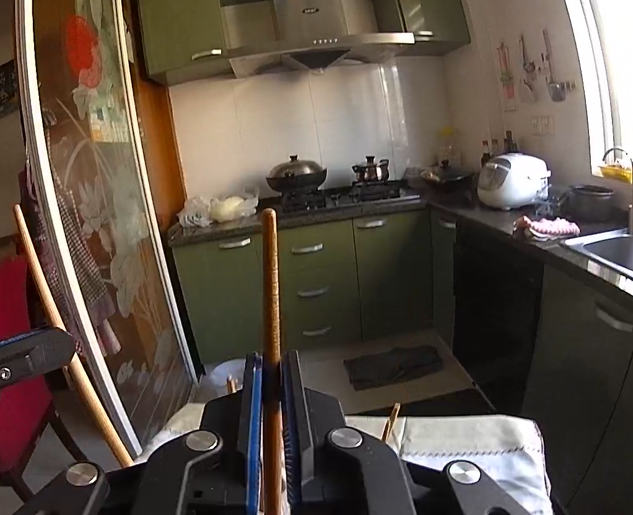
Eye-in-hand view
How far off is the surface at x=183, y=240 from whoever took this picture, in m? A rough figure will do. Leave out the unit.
1.7
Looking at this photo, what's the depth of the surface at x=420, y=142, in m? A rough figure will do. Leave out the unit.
2.3
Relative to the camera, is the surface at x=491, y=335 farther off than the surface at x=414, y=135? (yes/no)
no
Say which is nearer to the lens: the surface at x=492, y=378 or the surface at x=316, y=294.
surface at x=492, y=378
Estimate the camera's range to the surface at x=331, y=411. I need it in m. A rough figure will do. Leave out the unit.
0.1
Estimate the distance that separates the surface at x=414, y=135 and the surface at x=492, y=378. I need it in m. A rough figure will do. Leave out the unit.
1.5
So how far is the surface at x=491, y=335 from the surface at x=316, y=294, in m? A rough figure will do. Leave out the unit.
0.9
